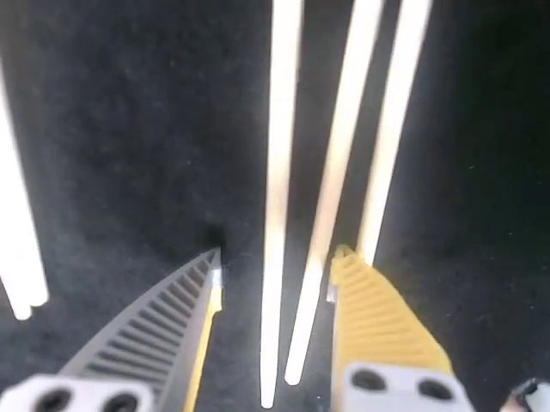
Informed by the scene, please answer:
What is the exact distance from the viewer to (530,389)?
16.2cm

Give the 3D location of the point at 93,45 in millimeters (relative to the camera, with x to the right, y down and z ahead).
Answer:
(-42, -38, 96)

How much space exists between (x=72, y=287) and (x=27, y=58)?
7.1 centimetres

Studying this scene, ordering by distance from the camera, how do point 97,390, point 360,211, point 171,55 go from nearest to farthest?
point 97,390
point 171,55
point 360,211

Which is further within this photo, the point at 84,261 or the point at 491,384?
the point at 491,384

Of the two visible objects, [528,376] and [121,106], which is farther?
[528,376]

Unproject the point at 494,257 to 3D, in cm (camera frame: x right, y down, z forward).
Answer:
(7.6, 1.8, 13.0)

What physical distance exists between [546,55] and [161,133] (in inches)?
4.06

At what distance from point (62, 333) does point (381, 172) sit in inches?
4.76

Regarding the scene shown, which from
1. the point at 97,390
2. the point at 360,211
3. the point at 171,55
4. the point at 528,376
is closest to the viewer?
the point at 97,390

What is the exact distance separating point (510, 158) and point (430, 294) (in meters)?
0.052

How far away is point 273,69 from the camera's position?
0.100 meters

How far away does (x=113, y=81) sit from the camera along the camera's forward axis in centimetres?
10.0

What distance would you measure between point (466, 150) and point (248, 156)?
0.204 ft

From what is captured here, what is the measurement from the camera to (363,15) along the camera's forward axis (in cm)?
9.5

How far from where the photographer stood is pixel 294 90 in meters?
0.103

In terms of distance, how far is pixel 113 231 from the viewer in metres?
0.120

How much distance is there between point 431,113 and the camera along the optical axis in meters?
0.107

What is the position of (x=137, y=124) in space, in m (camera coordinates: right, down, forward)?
(-0.034, -0.021, 0.106)

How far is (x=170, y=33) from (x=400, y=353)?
91 millimetres

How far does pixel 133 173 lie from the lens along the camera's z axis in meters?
0.112

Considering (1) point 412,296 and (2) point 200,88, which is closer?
(2) point 200,88

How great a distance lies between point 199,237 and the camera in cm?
12.3
